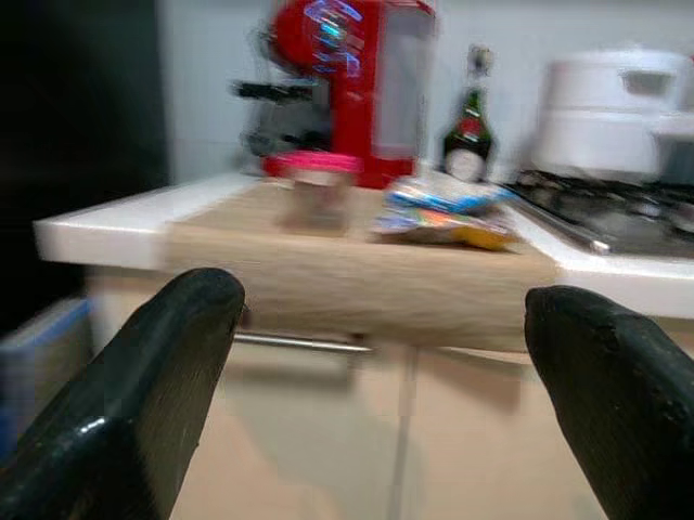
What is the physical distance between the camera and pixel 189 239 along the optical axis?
36.5cm

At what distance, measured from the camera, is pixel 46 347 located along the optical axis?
36.2cm

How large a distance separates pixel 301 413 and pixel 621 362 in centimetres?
39.2

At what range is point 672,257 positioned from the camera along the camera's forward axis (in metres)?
0.383

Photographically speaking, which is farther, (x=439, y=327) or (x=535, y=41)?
(x=535, y=41)

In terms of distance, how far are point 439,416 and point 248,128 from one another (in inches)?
27.21

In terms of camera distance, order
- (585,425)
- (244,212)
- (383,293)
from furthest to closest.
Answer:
1. (244,212)
2. (383,293)
3. (585,425)

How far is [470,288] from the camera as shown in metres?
0.340

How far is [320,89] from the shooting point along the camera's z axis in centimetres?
72.1

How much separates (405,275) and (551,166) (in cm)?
44.6

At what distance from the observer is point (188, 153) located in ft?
3.018

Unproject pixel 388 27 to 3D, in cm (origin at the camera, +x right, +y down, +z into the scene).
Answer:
(6.3, -32.3, 62.3)

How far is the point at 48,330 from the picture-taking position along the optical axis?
370 mm

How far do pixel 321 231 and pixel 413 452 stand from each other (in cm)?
23.6

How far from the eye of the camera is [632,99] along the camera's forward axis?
585 mm

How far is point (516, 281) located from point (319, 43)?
0.471 m

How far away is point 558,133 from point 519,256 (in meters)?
0.393

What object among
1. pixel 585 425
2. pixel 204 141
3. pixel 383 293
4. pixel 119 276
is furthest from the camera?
pixel 204 141

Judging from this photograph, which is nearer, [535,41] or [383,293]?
[383,293]

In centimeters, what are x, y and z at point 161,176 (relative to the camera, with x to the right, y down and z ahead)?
(-35.1, -14.8, 83.6)

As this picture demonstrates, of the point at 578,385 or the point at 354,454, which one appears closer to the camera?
the point at 578,385

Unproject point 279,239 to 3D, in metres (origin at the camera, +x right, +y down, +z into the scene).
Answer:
(-0.054, -0.011, 0.359)

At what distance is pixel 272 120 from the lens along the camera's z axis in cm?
88.4
